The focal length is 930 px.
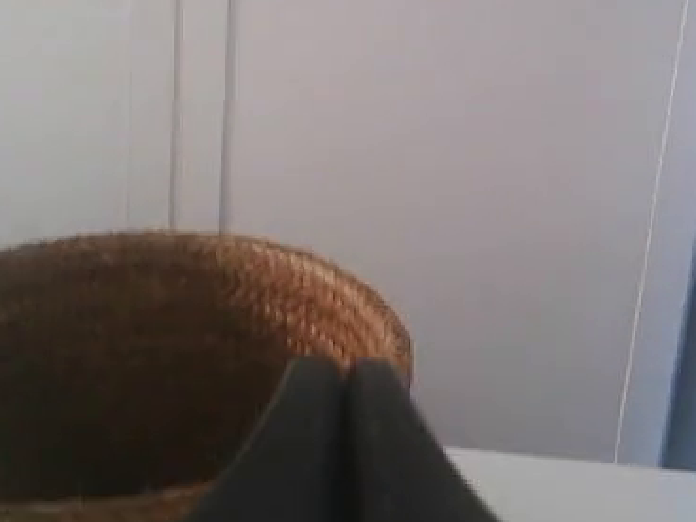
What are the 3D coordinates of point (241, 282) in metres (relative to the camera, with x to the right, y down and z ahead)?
(-0.060, 0.012, 0.528)

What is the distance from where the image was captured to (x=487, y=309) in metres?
1.150

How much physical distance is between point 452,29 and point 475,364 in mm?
411

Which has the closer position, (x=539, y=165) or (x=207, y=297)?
(x=207, y=297)

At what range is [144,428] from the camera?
55.5 cm

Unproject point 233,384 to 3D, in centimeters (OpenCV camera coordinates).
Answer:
(-6.5, 7.0, 54.0)

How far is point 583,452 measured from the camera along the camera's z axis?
3.903ft

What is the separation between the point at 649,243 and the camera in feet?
3.626

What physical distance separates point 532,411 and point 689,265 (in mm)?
260

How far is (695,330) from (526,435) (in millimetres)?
242

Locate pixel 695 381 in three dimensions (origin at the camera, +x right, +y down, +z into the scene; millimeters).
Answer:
(418, 143, 1150)

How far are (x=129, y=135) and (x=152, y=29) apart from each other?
13.4cm

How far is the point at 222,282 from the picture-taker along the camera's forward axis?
0.531 metres

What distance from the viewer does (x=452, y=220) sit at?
44.32 inches

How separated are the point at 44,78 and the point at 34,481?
0.727 metres

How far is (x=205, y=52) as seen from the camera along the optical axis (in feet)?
3.636

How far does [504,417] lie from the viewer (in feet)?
3.896

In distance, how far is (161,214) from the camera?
3.830 ft

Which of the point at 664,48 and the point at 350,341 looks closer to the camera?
the point at 350,341

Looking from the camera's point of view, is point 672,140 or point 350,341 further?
point 672,140

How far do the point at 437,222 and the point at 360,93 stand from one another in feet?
0.596
